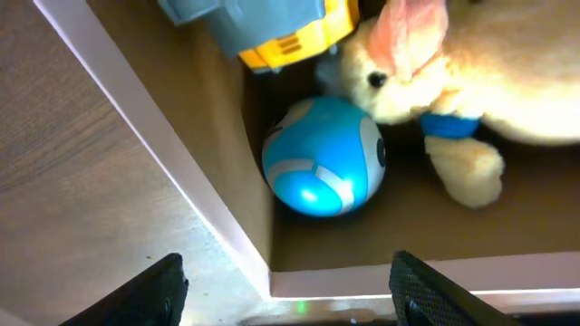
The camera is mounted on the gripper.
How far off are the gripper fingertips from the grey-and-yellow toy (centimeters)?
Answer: The distance from the fingertips to the grey-and-yellow toy is 7.6 centimeters.
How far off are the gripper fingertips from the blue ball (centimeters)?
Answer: The distance from the fingertips to the blue ball is 4.7 centimeters.
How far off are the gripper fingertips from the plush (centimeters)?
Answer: The distance from the fingertips to the plush is 9.5 centimeters.
